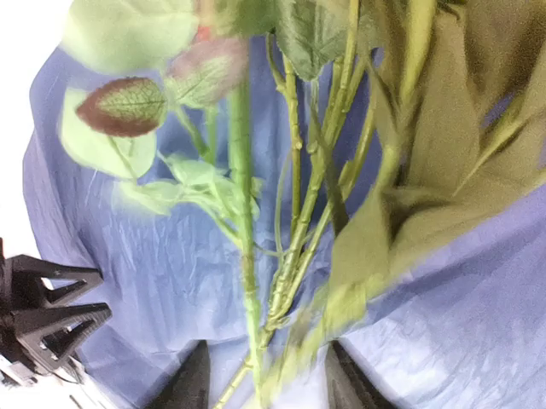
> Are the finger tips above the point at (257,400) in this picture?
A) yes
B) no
A
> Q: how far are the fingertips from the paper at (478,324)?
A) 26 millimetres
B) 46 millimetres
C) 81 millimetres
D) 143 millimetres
C
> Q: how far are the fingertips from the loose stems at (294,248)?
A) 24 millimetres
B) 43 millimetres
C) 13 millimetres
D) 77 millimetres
B
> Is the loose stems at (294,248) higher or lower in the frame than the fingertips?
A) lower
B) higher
B
